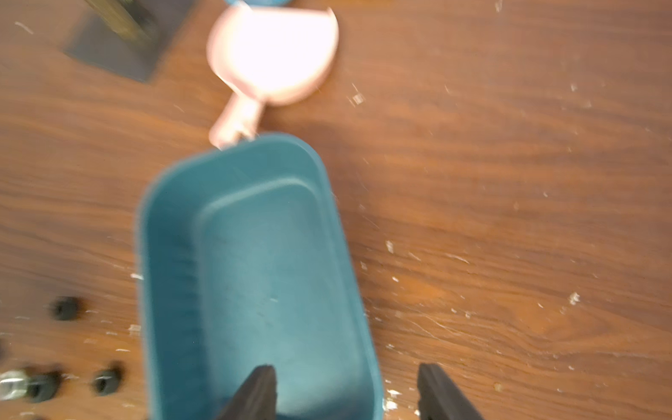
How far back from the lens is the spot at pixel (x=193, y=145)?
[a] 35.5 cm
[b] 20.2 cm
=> [a] 35.5 cm
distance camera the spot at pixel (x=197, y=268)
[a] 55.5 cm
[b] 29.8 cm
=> [b] 29.8 cm
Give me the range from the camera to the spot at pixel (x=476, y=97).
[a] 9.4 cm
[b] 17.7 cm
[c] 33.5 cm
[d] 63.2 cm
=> [c] 33.5 cm
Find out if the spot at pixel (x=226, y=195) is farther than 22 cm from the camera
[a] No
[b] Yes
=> [b] Yes
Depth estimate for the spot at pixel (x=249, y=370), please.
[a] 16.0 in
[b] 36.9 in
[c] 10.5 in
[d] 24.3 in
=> [c] 10.5 in
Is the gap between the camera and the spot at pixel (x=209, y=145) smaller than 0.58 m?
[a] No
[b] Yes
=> [b] Yes
